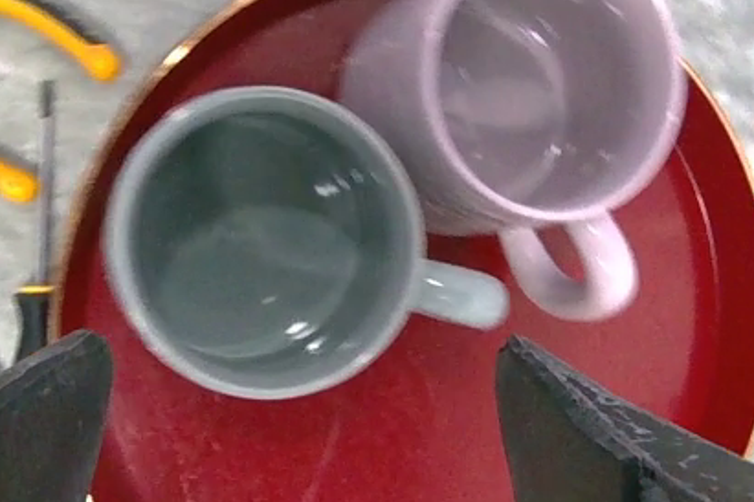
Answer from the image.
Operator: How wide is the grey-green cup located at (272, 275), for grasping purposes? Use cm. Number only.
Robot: 8.9
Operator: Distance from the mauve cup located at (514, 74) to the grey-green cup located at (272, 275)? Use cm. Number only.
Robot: 13.0
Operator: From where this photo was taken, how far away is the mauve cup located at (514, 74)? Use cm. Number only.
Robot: 32.8
